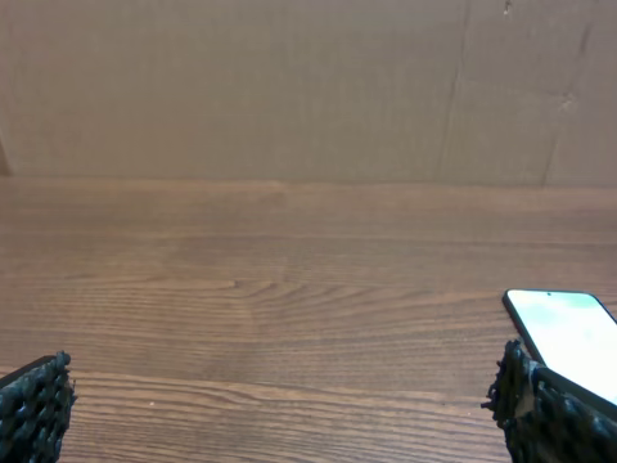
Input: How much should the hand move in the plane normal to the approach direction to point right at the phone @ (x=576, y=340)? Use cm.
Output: right 23.6; down 14.3
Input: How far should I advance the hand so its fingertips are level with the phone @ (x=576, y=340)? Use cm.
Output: 17.9
